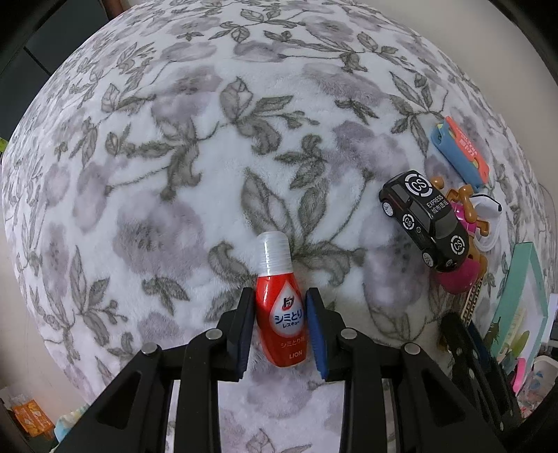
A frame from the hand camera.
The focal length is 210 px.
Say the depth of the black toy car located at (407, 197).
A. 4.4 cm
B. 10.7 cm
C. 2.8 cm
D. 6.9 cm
B. 10.7 cm
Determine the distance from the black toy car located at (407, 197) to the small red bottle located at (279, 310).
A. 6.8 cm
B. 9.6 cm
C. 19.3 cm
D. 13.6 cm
B. 9.6 cm
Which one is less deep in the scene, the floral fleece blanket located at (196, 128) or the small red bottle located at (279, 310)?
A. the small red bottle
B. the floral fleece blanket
A. the small red bottle
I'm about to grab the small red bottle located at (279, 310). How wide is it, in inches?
0.9 in
